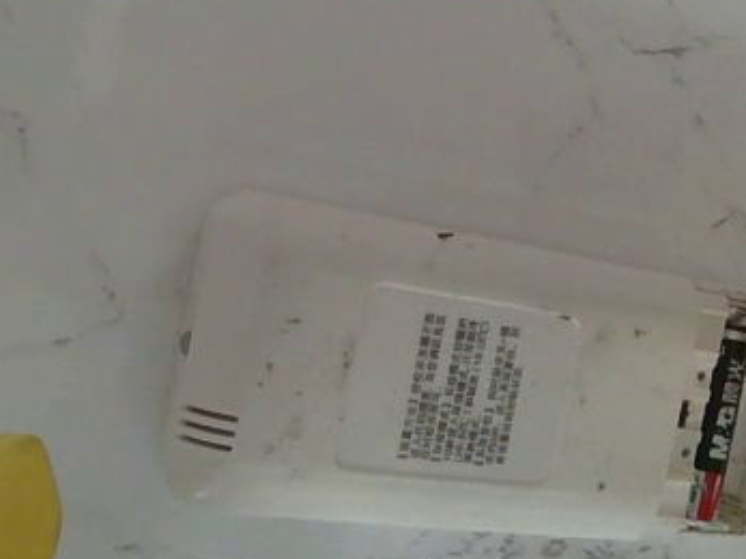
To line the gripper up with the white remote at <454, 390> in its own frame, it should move 0.6cm right and 2.4cm down.
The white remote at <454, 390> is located 5.1cm from the end effector's fingertips.
